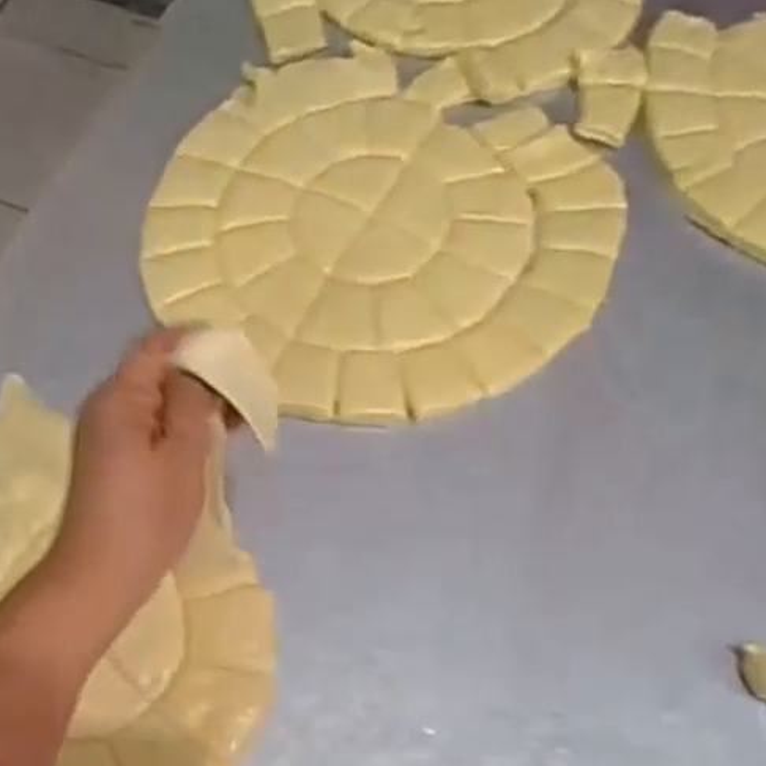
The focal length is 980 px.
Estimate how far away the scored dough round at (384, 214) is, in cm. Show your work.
Edge pixels: (140, 235), (624, 235)
Real span: about 33.3 cm
Apparent span = 624 - 140 = 484 px
Depth = focal length * real span / apparent span = 980 * 33.3 / 484 = 67.4 cm
